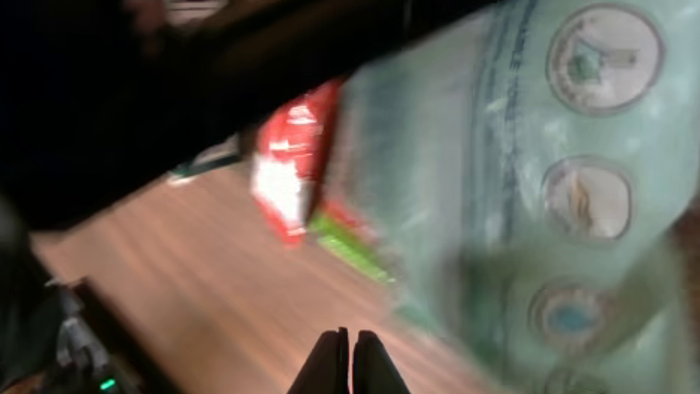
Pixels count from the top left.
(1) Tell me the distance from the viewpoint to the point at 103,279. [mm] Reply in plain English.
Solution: The scene depth at the point at 103,279 is 439 mm.
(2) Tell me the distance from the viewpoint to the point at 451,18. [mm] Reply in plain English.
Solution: The scene depth at the point at 451,18 is 63 mm.
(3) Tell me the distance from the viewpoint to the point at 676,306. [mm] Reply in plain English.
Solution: The scene depth at the point at 676,306 is 113 mm.
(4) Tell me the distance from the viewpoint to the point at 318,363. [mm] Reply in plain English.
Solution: The scene depth at the point at 318,363 is 77 mm.
